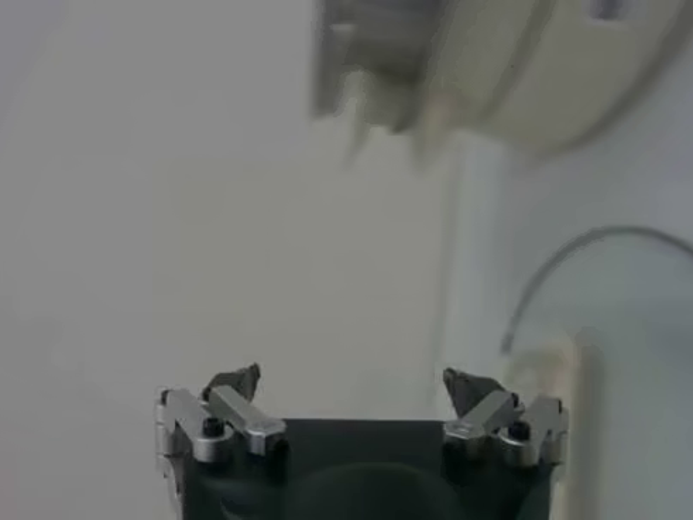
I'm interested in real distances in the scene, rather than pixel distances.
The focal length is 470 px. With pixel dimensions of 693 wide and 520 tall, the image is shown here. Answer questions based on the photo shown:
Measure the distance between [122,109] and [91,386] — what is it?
1.277 ft

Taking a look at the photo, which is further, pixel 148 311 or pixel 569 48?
pixel 148 311

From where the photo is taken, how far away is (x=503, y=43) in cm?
28.4

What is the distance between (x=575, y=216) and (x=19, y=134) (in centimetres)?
70.8

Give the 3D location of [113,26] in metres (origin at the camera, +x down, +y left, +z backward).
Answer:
(-0.343, 0.342, -0.670)

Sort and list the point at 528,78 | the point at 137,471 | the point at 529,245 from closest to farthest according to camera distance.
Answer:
1. the point at 528,78
2. the point at 529,245
3. the point at 137,471

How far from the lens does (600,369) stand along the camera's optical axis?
313 millimetres

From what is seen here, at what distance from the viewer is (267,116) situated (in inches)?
26.88

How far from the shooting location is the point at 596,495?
299 millimetres

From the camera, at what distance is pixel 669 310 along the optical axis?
265 mm

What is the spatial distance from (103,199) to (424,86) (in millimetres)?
517

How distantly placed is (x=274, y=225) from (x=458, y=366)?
315 millimetres

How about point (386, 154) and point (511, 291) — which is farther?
point (386, 154)

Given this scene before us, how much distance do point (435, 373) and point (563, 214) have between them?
0.347 meters

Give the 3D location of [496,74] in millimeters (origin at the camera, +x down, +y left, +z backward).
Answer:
(-120, -97, -302)

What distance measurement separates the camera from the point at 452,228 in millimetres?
645

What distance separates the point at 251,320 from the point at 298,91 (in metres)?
0.344

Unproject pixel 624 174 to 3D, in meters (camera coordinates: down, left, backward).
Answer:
(-0.057, -0.185, -0.311)

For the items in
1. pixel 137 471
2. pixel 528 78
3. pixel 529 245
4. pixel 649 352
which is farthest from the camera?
pixel 137 471

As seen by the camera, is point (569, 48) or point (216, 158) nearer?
point (569, 48)

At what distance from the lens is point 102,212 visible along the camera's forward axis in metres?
0.639

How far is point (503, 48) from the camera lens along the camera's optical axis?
287 mm

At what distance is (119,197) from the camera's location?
2.113 feet
